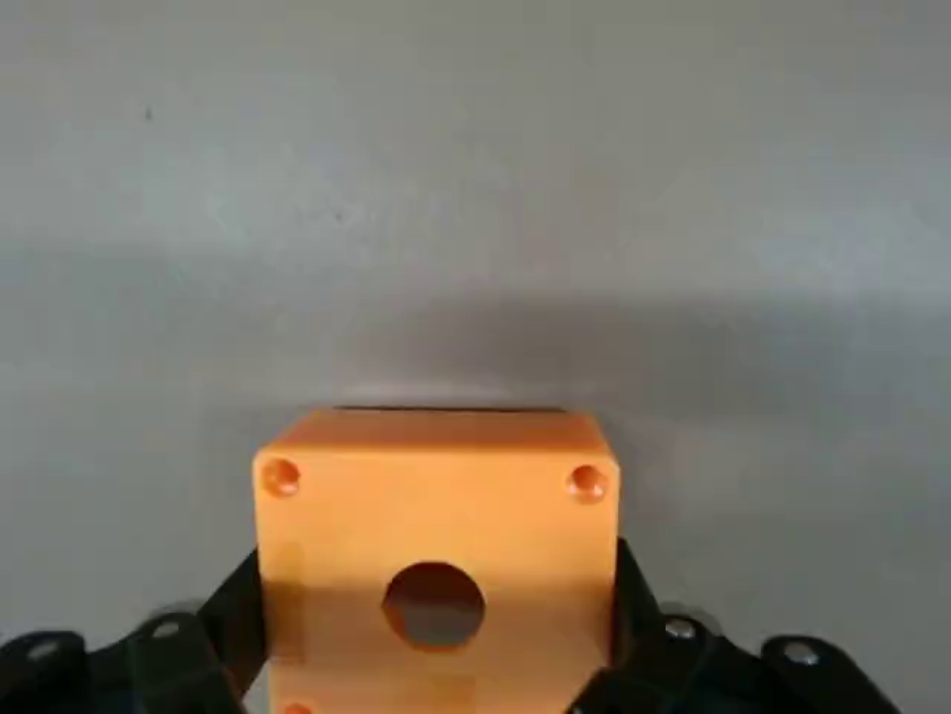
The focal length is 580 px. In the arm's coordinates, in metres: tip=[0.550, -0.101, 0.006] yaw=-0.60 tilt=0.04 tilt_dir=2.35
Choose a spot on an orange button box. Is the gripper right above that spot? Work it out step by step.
Orange button box: at (437, 554)
Where the gripper would land: (447, 552)
Offset right in the picture: about 0.002 m
Offset up in the picture: about 0.016 m
Picture right, in the arm's axes = (cos(yaw), sin(yaw)) = (cos(-0.60), sin(-0.60)) = (0.825, -0.565)
Picture up, in the arm's axes = (-sin(yaw), cos(yaw)) = (0.565, 0.825)
Move = offset right * picture right + offset up * picture up = 0.002 * (0.825, -0.565) + 0.016 * (0.565, 0.825) = (0.011, 0.012) m
Goal = tip + move = (0.550, -0.101) + (0.011, 0.012) = (0.561, -0.089) m
Length of the move = sqrt(0.011^2 + 0.012^2) = 0.016 m
Lined up (within 0.02 m)? 0.016 < 0.02, so yes
